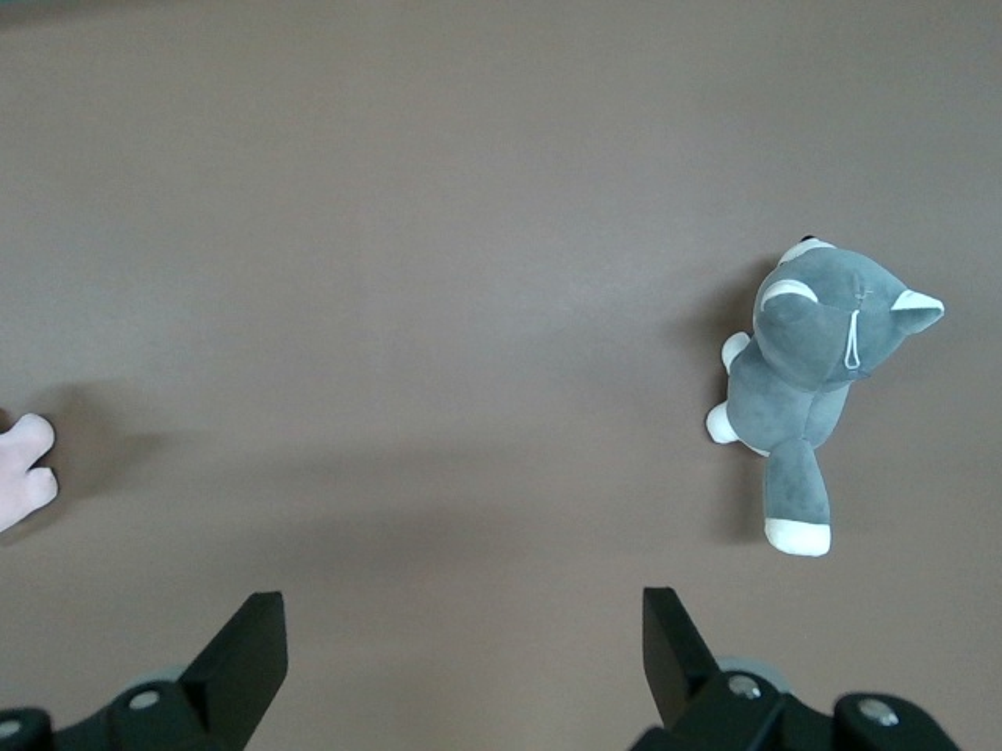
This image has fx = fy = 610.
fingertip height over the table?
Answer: 45.6 cm
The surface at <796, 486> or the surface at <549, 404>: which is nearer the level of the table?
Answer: The surface at <549, 404>
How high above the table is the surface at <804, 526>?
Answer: 11.6 cm
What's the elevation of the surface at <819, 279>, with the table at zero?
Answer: 14.3 cm
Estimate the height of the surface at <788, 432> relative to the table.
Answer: 8.6 cm
